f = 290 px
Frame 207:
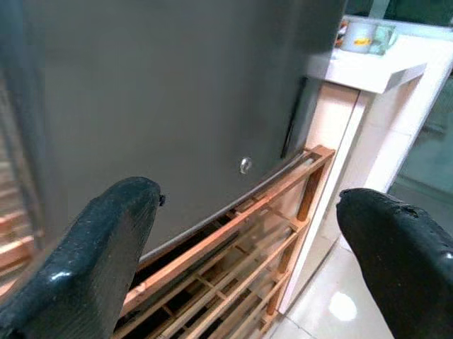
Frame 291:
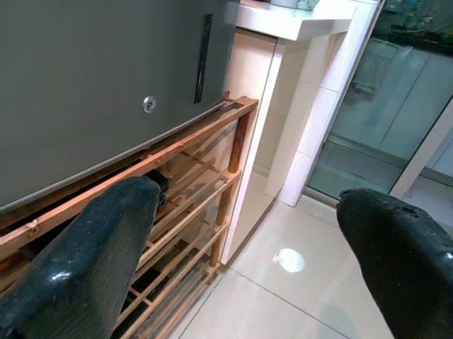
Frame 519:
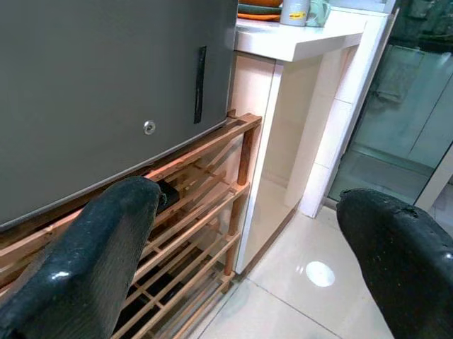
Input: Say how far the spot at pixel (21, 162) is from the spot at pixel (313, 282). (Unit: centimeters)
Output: Approximately 96.5 cm
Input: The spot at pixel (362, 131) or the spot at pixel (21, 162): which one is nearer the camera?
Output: The spot at pixel (21, 162)
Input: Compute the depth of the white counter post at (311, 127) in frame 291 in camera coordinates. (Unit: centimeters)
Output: Approximately 104.1 cm
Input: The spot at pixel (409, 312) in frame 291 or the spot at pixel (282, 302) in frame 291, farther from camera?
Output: The spot at pixel (282, 302) in frame 291
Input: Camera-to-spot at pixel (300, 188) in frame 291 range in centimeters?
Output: Approximately 116.9 cm
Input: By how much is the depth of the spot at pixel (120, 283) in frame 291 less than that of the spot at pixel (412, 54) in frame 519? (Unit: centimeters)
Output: 92.6 cm
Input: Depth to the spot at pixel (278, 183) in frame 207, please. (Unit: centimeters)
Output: Approximately 43.8 cm
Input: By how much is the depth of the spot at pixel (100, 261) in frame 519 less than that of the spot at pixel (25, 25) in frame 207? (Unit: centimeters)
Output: 7.7 cm
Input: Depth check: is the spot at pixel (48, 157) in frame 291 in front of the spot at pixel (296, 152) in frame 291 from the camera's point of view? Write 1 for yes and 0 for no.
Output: 1
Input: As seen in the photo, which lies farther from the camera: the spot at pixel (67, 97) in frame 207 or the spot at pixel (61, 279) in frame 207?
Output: The spot at pixel (67, 97) in frame 207
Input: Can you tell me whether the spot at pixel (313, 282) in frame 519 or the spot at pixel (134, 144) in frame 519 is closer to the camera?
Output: The spot at pixel (134, 144) in frame 519
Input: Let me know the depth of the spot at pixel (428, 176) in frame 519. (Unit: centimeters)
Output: Approximately 109.3 cm
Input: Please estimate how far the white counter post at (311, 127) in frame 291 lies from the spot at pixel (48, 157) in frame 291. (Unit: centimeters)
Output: Approximately 93.1 cm
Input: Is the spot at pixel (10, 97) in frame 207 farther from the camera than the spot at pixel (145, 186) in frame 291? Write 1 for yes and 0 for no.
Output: 1
